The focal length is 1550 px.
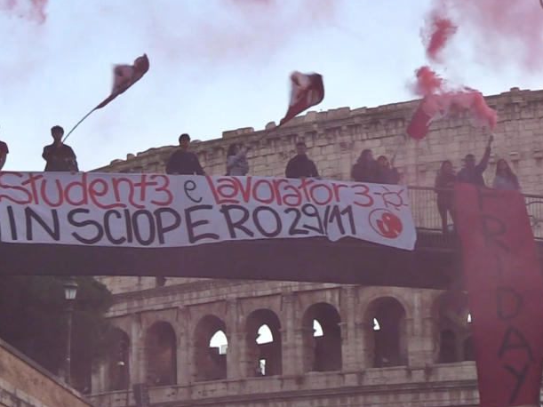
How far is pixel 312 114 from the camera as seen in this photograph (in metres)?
73.4

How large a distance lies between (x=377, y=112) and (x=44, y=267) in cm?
4664

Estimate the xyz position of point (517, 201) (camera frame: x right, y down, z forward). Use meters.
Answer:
(4.17, -0.04, 26.50)

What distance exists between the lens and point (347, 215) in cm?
2494

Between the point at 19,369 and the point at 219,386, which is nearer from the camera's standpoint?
the point at 19,369

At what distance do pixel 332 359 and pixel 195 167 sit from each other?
5098 cm

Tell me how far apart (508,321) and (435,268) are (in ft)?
5.51

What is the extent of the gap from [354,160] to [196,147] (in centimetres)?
867

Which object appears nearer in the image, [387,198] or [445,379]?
[387,198]

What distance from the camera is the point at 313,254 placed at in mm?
25329

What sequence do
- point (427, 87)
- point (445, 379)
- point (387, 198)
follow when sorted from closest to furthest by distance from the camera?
1. point (387, 198)
2. point (427, 87)
3. point (445, 379)

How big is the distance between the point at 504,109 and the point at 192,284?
1795 centimetres

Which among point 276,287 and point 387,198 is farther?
point 276,287

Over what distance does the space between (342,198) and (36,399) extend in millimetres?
11553

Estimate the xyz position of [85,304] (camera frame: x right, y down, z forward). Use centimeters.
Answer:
(-803, 436, 6684)

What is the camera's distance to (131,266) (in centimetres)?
2548

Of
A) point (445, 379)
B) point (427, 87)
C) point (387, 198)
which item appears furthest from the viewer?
point (445, 379)

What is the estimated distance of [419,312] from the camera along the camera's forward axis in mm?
70285

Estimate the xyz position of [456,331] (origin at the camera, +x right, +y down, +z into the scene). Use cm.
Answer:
(849, 590, 7181)

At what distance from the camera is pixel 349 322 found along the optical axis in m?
71.9

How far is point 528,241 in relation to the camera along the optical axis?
26.3m

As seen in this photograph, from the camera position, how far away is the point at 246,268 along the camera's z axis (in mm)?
26208

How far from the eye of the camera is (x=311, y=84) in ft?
89.2
